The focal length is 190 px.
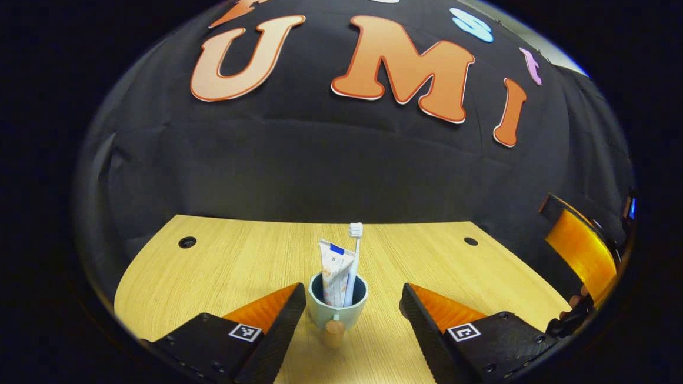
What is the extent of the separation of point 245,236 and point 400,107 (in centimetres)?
57.1

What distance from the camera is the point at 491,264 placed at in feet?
1.29

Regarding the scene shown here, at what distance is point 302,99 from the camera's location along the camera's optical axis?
394 mm

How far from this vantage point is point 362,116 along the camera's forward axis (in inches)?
16.82

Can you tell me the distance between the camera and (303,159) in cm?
47.1

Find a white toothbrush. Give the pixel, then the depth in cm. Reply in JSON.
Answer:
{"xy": [355, 256], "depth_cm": 20.3}

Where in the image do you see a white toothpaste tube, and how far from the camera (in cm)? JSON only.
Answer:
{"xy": [333, 269], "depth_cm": 20.5}

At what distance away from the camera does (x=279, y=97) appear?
38.4cm

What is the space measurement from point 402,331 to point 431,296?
0.732ft

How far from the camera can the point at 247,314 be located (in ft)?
0.26

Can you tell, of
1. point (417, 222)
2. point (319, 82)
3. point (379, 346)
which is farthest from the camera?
point (417, 222)

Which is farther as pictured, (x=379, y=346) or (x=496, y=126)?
(x=496, y=126)

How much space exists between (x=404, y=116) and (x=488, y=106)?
0.32 metres

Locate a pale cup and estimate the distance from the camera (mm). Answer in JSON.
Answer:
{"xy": [336, 313], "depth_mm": 189}

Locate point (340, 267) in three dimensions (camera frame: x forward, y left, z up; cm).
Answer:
(20.1, 0.2, -9.9)

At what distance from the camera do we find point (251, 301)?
26.4cm

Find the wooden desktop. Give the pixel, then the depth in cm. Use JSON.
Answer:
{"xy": [238, 265], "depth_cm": 35.2}

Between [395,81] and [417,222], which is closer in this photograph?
[395,81]

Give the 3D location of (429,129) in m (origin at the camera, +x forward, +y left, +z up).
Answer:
(0.450, -0.238, 0.199)

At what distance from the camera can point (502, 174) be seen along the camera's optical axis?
1.704 ft

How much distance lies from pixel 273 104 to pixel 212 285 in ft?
1.57
